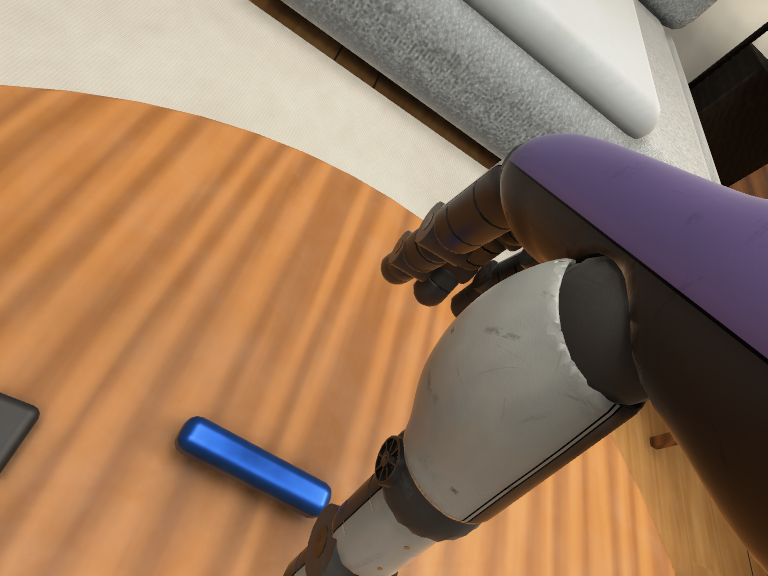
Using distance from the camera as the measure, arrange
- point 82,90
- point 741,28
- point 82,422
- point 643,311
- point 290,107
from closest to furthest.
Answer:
point 643,311 → point 82,422 → point 82,90 → point 290,107 → point 741,28

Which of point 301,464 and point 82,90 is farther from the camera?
point 82,90

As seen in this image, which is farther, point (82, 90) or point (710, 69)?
point (710, 69)

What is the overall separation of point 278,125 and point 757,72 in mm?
2360

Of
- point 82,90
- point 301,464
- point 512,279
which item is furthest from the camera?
point 82,90

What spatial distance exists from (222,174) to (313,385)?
0.239 meters

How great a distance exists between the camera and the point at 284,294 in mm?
491

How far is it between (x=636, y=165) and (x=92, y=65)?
118.1 cm

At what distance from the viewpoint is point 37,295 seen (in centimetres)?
37.6

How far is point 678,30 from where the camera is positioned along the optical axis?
281.7 cm

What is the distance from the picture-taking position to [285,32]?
1.412m

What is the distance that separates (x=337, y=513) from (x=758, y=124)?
3119 mm

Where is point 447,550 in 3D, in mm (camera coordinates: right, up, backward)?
(58, -240, -456)

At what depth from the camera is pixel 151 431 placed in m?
0.374

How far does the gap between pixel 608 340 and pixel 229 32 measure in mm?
1423

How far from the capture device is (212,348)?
0.428m

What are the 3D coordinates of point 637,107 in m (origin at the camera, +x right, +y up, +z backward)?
(0.722, 0.514, -1.422)

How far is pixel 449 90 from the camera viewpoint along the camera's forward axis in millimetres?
1420

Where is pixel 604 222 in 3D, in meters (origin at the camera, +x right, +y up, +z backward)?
(0.058, 0.017, -0.130)

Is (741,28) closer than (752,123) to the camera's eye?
No

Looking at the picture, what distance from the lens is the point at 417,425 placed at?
15.5cm

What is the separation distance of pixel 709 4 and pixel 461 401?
3.005 m

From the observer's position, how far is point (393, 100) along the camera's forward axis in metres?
1.573
